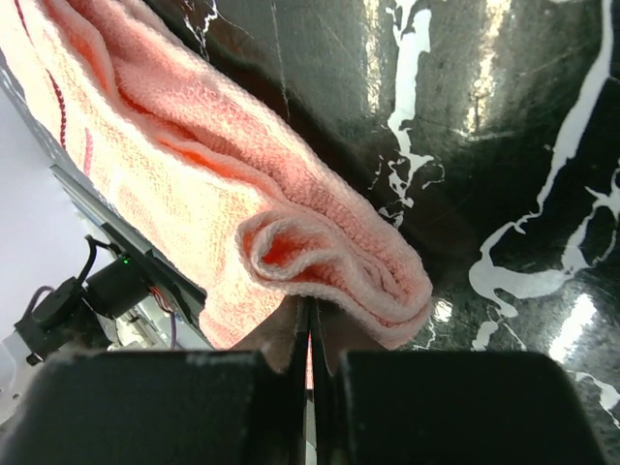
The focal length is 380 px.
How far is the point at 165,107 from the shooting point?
13.8 cm

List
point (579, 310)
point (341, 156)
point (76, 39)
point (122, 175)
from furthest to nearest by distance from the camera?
point (122, 175), point (76, 39), point (341, 156), point (579, 310)

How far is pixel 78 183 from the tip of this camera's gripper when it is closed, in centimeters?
53.0

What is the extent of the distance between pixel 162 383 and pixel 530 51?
0.249 feet

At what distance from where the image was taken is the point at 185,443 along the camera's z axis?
3.0 centimetres

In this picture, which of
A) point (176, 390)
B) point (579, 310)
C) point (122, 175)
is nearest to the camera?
point (176, 390)

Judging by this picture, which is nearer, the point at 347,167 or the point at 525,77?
the point at 525,77

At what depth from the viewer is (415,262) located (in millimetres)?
113

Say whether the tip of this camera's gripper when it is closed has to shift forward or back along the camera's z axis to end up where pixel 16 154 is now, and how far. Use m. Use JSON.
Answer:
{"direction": "forward", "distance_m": 0.450}

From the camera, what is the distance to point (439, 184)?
9.6 cm

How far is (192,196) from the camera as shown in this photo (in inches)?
5.62

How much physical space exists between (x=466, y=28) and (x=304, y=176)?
6.2 cm

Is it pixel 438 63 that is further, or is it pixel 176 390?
pixel 438 63

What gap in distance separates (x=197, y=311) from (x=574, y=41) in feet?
1.400

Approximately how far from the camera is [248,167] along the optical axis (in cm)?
12.9

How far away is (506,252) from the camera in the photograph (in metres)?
0.093

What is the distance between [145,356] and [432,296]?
0.343 feet

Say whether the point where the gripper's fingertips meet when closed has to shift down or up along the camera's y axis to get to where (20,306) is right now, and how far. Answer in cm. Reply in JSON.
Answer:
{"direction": "down", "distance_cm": 11.2}

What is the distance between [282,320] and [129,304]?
0.445 metres

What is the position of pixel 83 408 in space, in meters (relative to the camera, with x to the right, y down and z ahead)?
(-0.019, 0.014, 0.032)

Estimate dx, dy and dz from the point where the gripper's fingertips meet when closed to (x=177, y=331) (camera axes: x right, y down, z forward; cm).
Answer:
(-20.7, 12.7, 43.2)

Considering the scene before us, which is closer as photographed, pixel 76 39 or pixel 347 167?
pixel 347 167

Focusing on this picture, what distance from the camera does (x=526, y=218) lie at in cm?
8.4

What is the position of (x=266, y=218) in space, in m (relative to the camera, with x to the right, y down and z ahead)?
(-0.014, -0.006, 0.117)

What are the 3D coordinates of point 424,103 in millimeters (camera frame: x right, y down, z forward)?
(25, -30, 86)

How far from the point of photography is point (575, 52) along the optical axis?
0.062m

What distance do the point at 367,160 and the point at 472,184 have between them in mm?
31
